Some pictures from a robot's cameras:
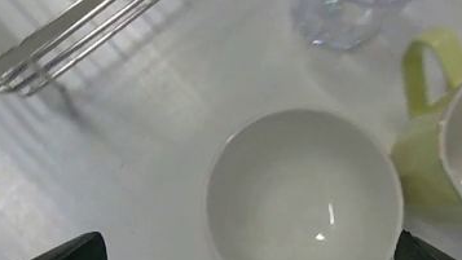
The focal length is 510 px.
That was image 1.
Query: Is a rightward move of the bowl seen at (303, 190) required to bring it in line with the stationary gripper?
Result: no
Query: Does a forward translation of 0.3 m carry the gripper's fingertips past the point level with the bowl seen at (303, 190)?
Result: yes
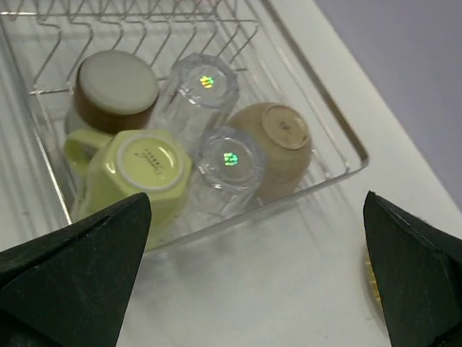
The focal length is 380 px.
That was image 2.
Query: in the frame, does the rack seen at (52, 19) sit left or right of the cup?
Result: left
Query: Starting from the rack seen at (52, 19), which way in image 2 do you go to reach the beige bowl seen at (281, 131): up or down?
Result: down
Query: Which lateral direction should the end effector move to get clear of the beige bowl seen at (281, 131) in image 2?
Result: left
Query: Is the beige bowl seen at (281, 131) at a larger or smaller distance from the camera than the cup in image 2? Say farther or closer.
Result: farther
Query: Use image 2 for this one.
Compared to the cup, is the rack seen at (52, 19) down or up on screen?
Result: up
